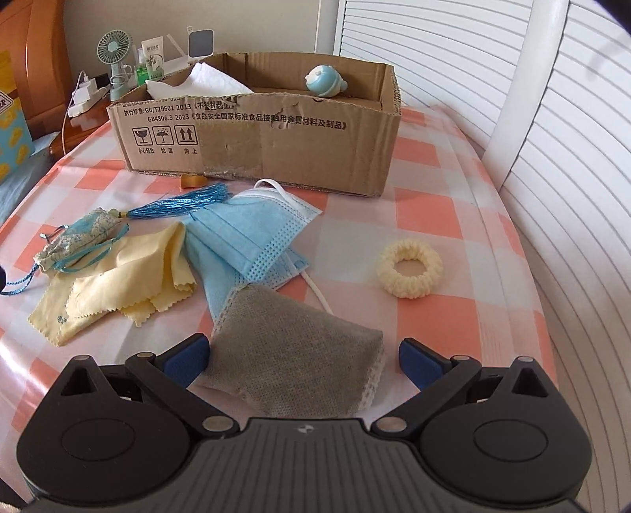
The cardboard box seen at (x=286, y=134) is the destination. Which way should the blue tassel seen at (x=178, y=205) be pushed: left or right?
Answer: Right
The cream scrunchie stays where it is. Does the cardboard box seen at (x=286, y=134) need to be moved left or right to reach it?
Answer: Right
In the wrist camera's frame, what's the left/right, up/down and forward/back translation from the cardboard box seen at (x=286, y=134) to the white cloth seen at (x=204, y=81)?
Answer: Left: 10.3 cm, up: 12.0 cm and forward: 7.5 cm
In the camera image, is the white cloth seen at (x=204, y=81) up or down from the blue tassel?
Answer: Up
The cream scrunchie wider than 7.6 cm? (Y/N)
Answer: N
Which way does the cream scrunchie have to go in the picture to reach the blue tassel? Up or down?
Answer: Up
